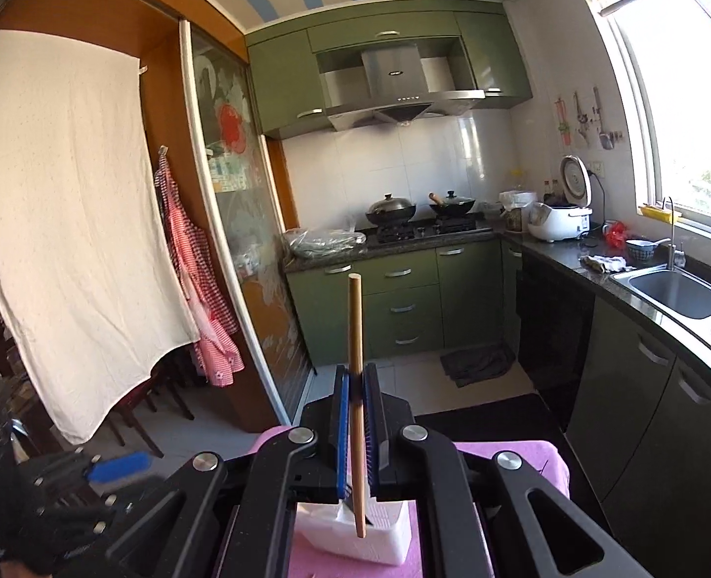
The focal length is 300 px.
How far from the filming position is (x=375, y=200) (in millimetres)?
2109

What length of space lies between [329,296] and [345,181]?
859 mm

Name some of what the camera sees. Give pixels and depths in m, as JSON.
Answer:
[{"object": "holder", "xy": [383, 540], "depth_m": 0.237}]

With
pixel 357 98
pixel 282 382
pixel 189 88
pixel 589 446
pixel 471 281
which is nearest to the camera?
pixel 589 446

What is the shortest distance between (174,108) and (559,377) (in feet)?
6.677

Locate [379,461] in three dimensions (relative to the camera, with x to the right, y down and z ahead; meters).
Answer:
(0.006, 0.045, 0.071)

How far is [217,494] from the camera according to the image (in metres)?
0.056

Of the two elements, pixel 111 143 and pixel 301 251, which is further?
pixel 301 251

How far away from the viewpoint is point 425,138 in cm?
195.0

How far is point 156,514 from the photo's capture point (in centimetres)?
4.4

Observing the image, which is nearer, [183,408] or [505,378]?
[505,378]

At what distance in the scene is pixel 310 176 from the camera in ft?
6.863

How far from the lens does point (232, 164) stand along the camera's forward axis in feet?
4.361

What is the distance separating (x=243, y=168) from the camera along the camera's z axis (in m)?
1.459

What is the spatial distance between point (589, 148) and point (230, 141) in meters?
1.901

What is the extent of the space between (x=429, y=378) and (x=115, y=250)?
1.778 m

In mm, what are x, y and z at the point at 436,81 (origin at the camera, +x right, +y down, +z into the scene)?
(587, -1516, 1787)

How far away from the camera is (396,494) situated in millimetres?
66
